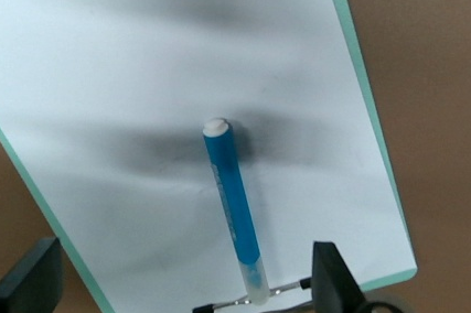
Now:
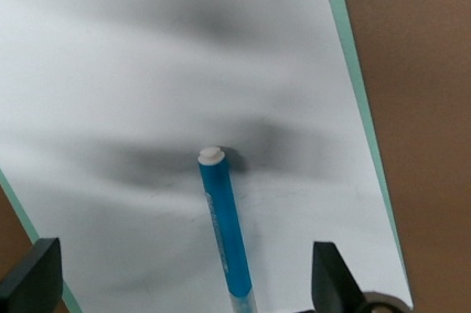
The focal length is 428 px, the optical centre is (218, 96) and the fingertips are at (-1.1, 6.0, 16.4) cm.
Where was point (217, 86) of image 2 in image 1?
[221, 67]
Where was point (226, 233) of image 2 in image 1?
[233, 203]
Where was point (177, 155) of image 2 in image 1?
[184, 137]
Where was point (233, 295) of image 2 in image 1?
[242, 263]
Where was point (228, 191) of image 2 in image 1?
[233, 162]
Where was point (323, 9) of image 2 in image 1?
out of view
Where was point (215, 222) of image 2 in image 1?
[222, 192]
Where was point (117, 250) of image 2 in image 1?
[131, 229]
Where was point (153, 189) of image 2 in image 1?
[164, 169]
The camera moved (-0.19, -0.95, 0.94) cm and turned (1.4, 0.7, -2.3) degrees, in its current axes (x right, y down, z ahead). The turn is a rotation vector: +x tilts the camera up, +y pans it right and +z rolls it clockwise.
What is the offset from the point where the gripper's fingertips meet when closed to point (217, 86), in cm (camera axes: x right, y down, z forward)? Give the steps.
Match in image 1: (221, 67)
Lens distortion: small
With the camera's turn undone = (221, 67) rotated by (-1.4, -0.7, 2.3) degrees = (217, 78)
Parallax in y = 78 − 86 = -8 px, too small to triangulate
Depth ≈ 23.6 cm
Right of the camera = (x − centre x) × depth / focal length = (217 − 218) × 23.6 / 428 = -0.1 cm
Down from the camera = (y − centre y) × depth / focal length = (86 − 96) × 23.6 / 428 = -0.6 cm
From the fingertips = (right, down, depth) − fingertips = (-0.1, -0.6, 23.6) − (-1.1, 6.0, 16.4) = (1.0, -6.6, 7.2) cm
Between the fingers? no
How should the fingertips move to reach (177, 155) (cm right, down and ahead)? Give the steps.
Match in image 1: (184, 137)
Lens distortion: small
With the camera's turn undone = (184, 137) rotated by (-1.4, -0.7, 2.3) degrees = (177, 146)
Parallax in y = 146 − 155 = -9 px, too small to triangulate
Depth ≈ 25.0 cm
Right of the camera = (x − centre x) × depth / focal length = (177 − 218) × 25.0 / 428 = -2.4 cm
Down from the camera = (y − centre y) × depth / focal length = (155 − 96) × 25.0 / 428 = 3.4 cm
From the fingertips = (right, down, depth) − fingertips = (-2.4, 3.4, 25.0) − (-1.1, 6.0, 16.4) = (-1.3, -2.6, 8.6) cm
Between the fingers? no
